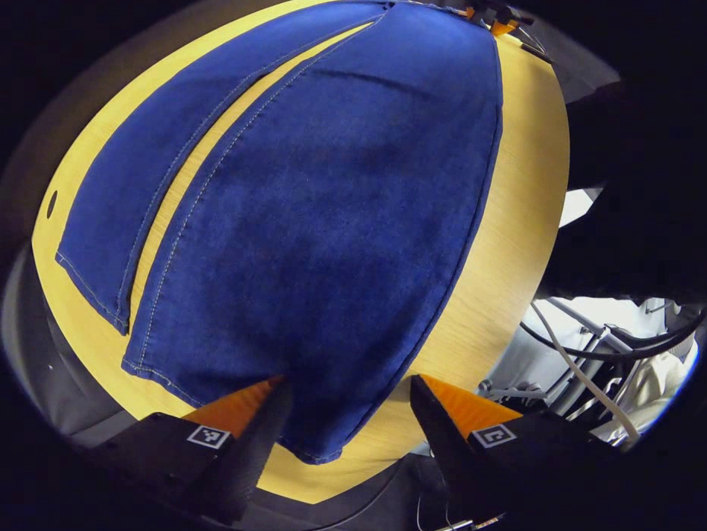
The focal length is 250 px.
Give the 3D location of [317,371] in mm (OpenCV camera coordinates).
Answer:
(-20, 68, 124)

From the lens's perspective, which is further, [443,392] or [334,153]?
[334,153]

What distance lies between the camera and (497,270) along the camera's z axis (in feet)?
0.427

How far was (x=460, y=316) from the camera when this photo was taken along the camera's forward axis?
0.423 feet

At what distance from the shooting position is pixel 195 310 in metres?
0.126

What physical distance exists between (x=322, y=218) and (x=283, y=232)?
2.3cm

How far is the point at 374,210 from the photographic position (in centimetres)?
12.8

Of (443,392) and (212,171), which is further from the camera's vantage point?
(212,171)

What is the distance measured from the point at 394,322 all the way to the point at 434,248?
50 millimetres

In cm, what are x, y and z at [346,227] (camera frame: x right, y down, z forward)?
(-0.4, -2.3, 12.7)

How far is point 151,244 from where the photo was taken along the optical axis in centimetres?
12.9

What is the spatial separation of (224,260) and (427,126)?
15.9 cm

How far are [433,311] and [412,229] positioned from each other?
0.052 metres

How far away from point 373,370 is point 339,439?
0.221 feet

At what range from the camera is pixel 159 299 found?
125mm

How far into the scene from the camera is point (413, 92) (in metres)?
0.131

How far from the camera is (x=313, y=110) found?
0.429 feet

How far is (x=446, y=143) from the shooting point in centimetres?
13.0

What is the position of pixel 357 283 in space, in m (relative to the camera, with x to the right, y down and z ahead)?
(0.002, 0.011, 0.126)

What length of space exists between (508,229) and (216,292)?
0.185m
